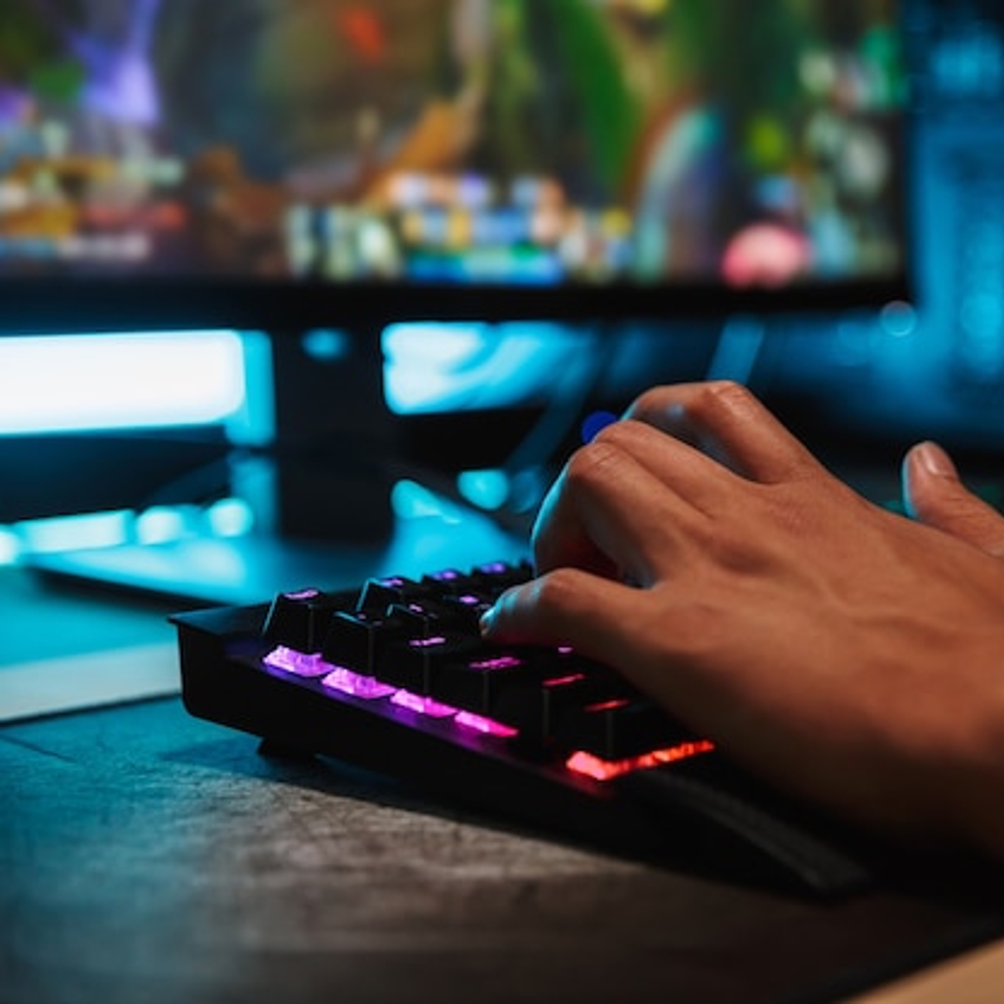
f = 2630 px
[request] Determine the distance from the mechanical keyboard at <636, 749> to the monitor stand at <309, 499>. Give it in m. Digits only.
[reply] 0.472
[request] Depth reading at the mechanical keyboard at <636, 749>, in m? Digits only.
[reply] 0.724
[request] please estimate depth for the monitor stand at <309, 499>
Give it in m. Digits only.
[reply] 1.161
